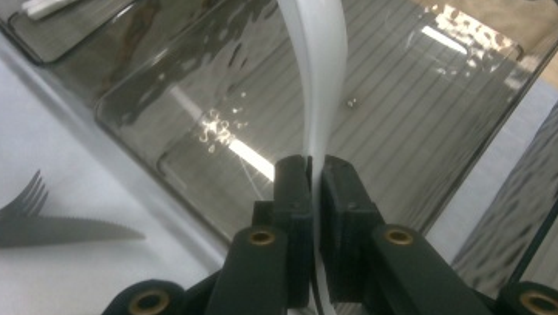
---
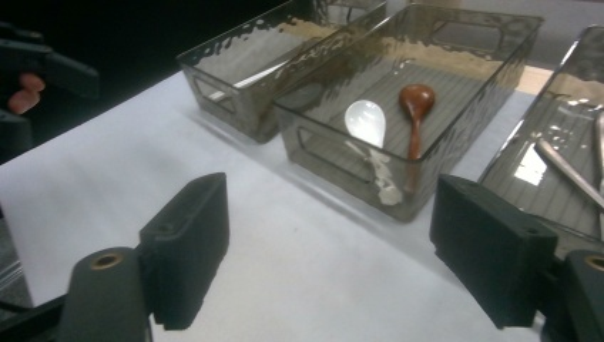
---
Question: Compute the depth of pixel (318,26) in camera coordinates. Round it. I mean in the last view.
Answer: 54 cm, roughly.

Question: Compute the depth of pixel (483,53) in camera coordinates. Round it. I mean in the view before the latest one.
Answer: I'd say 26 cm.

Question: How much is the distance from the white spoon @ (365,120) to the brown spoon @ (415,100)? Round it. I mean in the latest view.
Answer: Looks like 7 cm.

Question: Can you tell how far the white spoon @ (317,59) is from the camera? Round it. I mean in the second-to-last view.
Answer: Its depth is about 9 cm.

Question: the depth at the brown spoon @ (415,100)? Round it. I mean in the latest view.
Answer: The camera is 35 cm from the brown spoon @ (415,100).

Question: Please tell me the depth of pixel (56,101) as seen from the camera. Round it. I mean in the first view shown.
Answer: That's 25 cm.

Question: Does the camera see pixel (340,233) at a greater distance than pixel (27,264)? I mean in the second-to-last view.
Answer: No.

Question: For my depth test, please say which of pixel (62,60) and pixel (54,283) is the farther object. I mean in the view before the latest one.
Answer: That would be pixel (54,283).

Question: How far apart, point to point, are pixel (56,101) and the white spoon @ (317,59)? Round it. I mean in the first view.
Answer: Just about 24 cm.

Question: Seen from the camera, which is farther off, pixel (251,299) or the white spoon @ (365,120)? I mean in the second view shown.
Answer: The white spoon @ (365,120) is further away.

